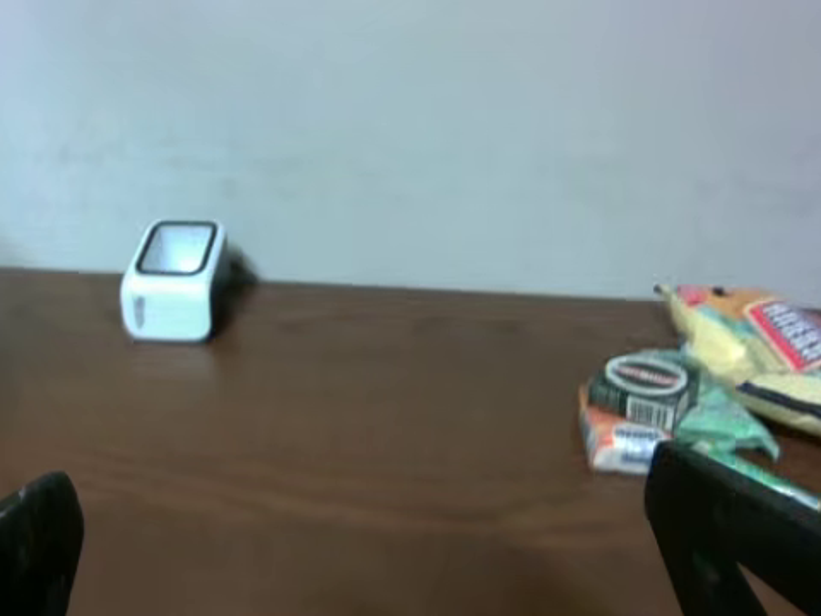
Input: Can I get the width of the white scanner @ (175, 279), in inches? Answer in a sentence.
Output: Edge to edge, the white scanner @ (175, 279) spans 3.6 in.
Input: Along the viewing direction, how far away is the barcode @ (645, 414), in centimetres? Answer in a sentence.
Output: The barcode @ (645, 414) is at a depth of 39.7 cm.
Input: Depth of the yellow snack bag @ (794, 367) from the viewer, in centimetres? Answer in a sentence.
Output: Looking through the camera, the yellow snack bag @ (794, 367) is about 43.5 cm away.
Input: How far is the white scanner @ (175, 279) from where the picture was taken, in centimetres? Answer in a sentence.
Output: The white scanner @ (175, 279) is at a depth of 53.3 cm.
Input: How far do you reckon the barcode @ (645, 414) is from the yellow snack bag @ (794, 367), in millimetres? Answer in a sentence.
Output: In the real scene, the barcode @ (645, 414) and the yellow snack bag @ (794, 367) are separated by 147 mm, point to point.
